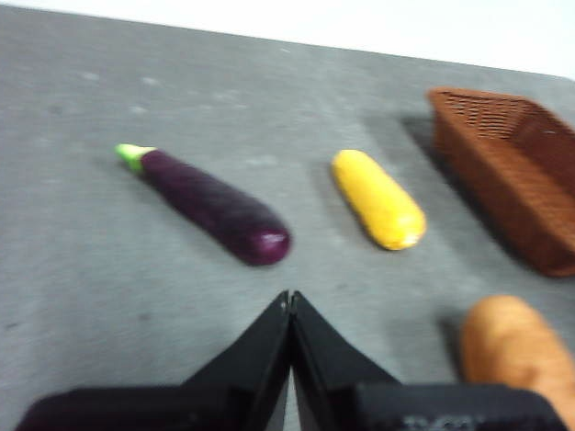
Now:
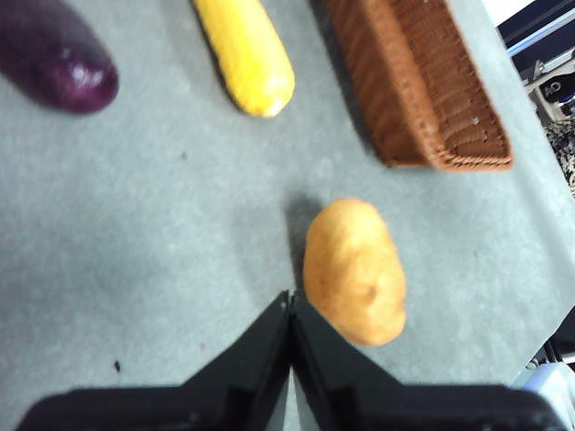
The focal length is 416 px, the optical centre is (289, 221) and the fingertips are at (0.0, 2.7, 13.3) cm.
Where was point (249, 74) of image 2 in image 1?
[381, 219]
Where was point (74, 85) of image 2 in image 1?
[265, 244]
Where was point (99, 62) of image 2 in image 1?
[279, 229]
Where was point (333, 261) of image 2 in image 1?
[483, 352]
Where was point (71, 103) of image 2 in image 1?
[263, 256]
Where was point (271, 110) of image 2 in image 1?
[406, 240]
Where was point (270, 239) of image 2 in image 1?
[426, 346]
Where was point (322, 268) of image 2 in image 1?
[476, 362]
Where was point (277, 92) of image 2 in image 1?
[408, 225]
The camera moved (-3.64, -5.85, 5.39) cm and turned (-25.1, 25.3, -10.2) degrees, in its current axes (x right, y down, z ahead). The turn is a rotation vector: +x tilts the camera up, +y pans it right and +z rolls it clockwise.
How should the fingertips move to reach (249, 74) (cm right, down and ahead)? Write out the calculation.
Match in image 1: (381, 219)
Lens distortion: small
Corrected for the turn = (381, 219) rotated by (25.1, -25.3, 10.2) degrees = (209, 23)
Shift in y = 23 − 74 = -51 px
Pixels from centre = 23 − 221 = -198 px
Depth = (focal length × move down − pixels from centre × move ahead) / shift = (416 × (-5.85) − (-198) × 5.39) / (-51) = (-2433.6 − (-1067.22)) / (-51) = -1366.38 / (-51) = 26.8 cm
Right of the camera = (x − centre x) × depth / focal length = (249 − 289) × 26.8 / 416 = -2.6 cm
Down from the camera = (y − centre y) × depth / focal length = (74 − 221) × 26.8 / 416 = -9.5 cm
Offset = (right, down, depth) − fingertips = (-2.6, -9.5, 26.8) − (0.0, 2.7, 13.3) = (-2.6, -12.2, 13.5) cm
Is that point where the fingertips would close? no
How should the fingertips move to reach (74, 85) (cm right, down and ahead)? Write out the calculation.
Match in image 1: (265, 244)
Lens distortion: small
Corrected for the turn = (265, 244) rotated by (25.1, -25.3, 10.2) degrees = (63, 15)
Shift in y = 15 − 85 = -70 px
Pixels from centre = 15 − 221 = -206 px
Depth = (focal length × move down − pixels from centre × move ahead) / shift = (416 × (-5.85) − (-206) × 5.39) / (-70) = (-2433.6 − (-1110.34)) / (-70) = -1323.26 / (-70) = 18.9 cm
Right of the camera = (x − centre x) × depth / focal length = (74 − 289) × 18.9 / 416 = -9.8 cm
Down from the camera = (y − centre y) × depth / focal length = (85 − 221) × 18.9 / 416 = -6.2 cm
Offset = (right, down, depth) − fingertips = (-9.8, -6.2, 18.9) − (0.0, 2.7, 13.3) = (-9.8, -8.9, 5.6) cm
Is that point where the fingertips would close? no
